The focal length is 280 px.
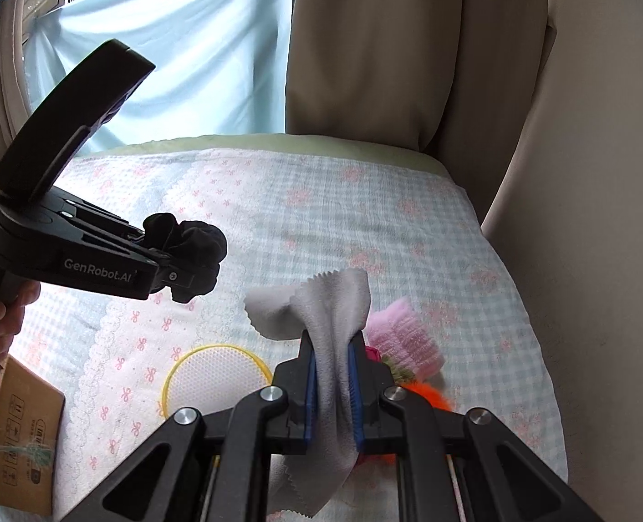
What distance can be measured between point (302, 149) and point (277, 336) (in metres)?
0.492

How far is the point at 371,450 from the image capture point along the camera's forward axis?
0.062 metres

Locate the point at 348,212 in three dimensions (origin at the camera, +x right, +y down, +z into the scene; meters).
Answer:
(0.039, -0.070, 0.400)

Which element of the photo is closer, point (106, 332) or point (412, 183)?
point (106, 332)

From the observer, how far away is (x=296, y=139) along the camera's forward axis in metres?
0.593

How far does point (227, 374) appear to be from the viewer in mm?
223

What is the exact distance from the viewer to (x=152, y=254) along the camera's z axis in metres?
0.124

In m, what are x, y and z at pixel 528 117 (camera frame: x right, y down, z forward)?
(0.467, -0.334, 0.444)

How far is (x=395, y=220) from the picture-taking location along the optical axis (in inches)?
15.85

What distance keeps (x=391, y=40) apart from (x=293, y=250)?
1.553 ft

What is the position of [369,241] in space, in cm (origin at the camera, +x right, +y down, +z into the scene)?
(6.5, -2.6, 36.9)

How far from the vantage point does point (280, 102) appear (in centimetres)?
75.3

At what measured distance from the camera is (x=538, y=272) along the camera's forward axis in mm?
441

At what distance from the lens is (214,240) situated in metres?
0.160

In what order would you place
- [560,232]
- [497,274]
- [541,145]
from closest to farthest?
1. [497,274]
2. [560,232]
3. [541,145]

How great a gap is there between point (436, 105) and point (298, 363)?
62.3 cm

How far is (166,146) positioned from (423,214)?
1.961 feet

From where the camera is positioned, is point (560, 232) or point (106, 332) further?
point (560, 232)

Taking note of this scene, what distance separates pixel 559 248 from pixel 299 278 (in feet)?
1.567

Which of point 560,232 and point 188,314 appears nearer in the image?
point 188,314

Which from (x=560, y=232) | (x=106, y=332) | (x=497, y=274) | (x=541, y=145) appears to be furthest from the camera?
(x=541, y=145)

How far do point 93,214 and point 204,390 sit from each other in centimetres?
17.0

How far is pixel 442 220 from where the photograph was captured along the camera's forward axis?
409mm
